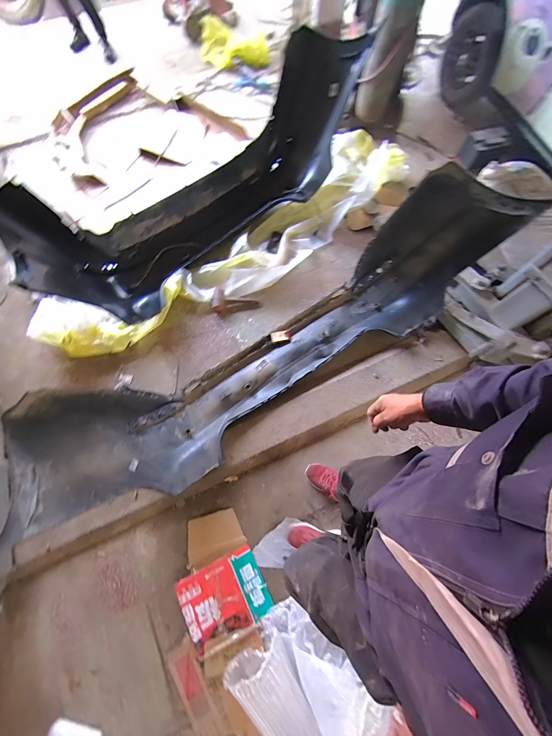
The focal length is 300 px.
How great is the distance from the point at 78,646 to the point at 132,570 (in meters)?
0.319

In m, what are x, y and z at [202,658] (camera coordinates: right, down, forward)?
(-0.288, 1.120, 1.158)

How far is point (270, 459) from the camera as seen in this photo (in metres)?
1.416

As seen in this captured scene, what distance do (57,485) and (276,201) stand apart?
1825 mm

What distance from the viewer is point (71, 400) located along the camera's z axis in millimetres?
1111

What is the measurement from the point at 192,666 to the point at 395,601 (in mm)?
1367

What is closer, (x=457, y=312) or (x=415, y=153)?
(x=457, y=312)

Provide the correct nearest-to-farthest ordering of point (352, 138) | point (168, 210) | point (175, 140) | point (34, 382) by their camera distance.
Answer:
1. point (34, 382)
2. point (168, 210)
3. point (352, 138)
4. point (175, 140)

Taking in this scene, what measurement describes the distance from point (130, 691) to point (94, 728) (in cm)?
14.9

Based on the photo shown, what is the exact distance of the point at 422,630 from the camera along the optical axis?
25.9 centimetres

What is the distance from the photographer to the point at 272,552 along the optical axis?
4.330ft

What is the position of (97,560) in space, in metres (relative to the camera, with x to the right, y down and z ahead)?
(-0.790, 0.841, 1.280)

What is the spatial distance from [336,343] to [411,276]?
53.9 centimetres

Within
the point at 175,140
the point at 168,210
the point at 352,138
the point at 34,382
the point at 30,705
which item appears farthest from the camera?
the point at 175,140

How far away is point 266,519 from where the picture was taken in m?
1.370

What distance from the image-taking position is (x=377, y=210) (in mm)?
1828

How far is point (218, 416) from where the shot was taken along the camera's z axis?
1481mm

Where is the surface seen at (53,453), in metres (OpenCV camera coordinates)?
(-0.772, 0.294, 0.988)

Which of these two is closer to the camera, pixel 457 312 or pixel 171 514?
pixel 171 514

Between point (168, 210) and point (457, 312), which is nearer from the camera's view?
point (457, 312)

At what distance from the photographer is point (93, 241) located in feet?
4.871

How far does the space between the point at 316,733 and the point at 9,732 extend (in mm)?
1151

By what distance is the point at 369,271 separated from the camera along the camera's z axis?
1.671 metres
